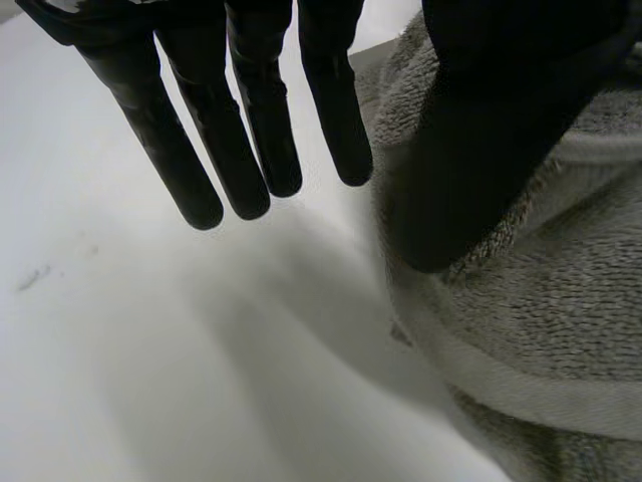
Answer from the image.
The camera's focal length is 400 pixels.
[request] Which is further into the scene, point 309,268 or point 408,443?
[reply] Point 309,268
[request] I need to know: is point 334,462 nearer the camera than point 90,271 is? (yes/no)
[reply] Yes
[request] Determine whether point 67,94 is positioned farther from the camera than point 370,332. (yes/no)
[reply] Yes
